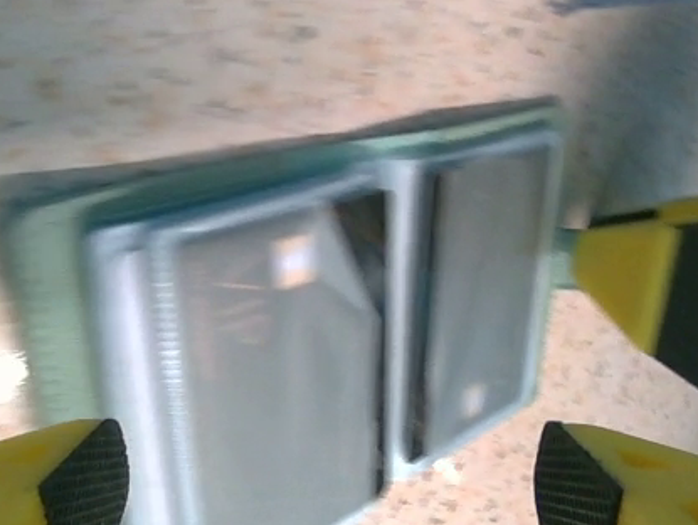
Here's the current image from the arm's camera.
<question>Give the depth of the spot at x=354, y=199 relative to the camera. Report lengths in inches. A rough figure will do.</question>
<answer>Roughly 5 in.</answer>
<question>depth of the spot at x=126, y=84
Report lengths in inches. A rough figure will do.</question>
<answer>Looks like 5 in.</answer>
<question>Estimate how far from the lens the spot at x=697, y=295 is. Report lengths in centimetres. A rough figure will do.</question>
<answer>Roughly 17 cm from the viewpoint.</answer>
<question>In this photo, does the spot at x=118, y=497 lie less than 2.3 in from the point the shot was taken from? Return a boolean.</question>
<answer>false</answer>
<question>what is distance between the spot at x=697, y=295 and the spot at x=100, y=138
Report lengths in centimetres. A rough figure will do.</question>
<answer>Close to 15 cm.</answer>
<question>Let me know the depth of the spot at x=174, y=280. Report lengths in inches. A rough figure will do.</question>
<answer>Somewhere near 5 in.</answer>
